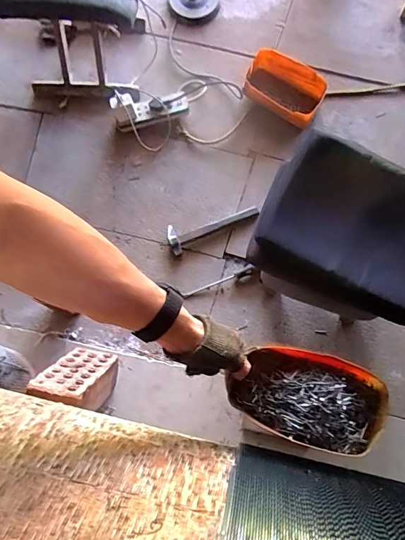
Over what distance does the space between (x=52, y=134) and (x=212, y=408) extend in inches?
35.05

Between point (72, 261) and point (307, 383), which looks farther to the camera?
point (307, 383)

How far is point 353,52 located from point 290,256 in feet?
2.645

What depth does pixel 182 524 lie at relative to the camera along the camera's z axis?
36.4 cm

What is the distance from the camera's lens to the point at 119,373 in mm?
986

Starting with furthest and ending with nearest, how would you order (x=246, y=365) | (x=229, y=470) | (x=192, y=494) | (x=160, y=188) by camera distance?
(x=160, y=188) > (x=246, y=365) > (x=229, y=470) > (x=192, y=494)

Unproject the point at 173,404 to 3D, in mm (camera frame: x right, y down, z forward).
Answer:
(-72, 355, 978)

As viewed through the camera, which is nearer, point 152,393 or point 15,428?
point 15,428

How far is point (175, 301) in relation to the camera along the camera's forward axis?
47.6 centimetres

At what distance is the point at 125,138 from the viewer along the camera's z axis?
117.7 centimetres

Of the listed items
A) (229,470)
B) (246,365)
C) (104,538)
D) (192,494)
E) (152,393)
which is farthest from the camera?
(152,393)

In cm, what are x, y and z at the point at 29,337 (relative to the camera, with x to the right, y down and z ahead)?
(-43.3, 19.0, 102.9)

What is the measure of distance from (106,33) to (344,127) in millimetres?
698

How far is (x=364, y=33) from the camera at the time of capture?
1.295m

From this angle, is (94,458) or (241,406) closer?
(94,458)

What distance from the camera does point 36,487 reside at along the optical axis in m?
0.384

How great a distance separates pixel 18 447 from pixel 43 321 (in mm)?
653

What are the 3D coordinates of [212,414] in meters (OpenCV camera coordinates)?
(0.027, 0.375, 0.957)

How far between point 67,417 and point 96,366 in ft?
1.197

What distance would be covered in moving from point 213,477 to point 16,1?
3.487ft

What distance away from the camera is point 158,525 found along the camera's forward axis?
361 mm

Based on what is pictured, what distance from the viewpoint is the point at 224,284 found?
1.053 metres

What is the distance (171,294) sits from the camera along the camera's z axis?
47.7 cm
